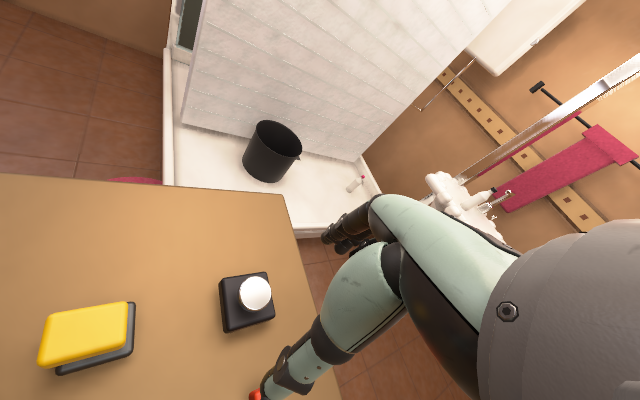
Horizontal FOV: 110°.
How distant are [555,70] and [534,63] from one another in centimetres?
15.8

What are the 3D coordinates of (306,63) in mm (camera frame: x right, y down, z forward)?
(-81, -820, 1361)

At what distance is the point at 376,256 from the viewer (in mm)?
87

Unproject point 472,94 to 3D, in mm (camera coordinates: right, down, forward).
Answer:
(1395, -965, 2072)

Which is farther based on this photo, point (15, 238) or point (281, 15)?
point (281, 15)

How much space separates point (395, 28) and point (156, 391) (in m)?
1.800

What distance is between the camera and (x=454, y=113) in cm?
221.6

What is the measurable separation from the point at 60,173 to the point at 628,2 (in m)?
3.454

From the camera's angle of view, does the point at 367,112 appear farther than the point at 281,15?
Yes

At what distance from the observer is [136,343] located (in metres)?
0.359

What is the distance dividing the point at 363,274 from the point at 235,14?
1.385m

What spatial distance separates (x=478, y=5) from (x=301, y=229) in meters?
1.779

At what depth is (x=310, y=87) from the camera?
4.939 feet

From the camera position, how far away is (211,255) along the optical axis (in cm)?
49.7

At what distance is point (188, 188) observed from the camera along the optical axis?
556 millimetres

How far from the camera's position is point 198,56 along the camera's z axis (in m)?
1.154

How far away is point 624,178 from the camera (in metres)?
1.422

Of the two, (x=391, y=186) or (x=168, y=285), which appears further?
(x=391, y=186)

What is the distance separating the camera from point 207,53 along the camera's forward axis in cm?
115.5

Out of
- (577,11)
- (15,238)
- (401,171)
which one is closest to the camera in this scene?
(15,238)

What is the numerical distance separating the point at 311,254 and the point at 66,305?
4.656 ft

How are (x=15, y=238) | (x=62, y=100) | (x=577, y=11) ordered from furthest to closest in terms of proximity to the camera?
(x=577, y=11), (x=62, y=100), (x=15, y=238)

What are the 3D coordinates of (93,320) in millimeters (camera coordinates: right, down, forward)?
(-303, 161, 303)
